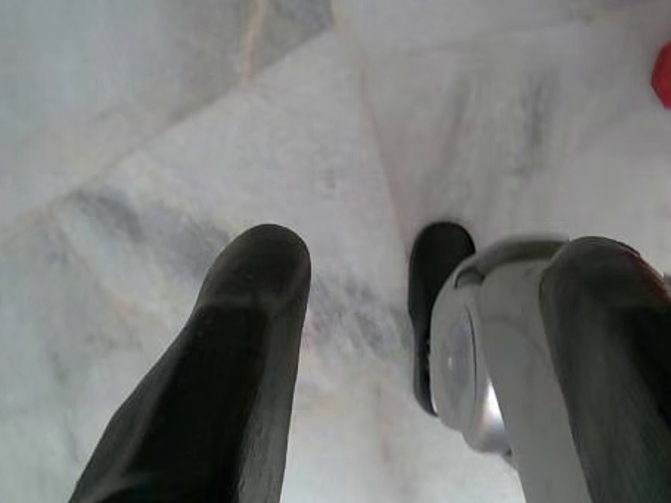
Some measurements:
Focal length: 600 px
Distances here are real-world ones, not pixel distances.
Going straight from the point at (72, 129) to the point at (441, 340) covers 0.496 m.
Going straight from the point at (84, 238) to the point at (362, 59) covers 0.344 m.
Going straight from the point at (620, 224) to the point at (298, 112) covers 0.352 m.
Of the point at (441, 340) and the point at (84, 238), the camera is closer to the point at (441, 340).
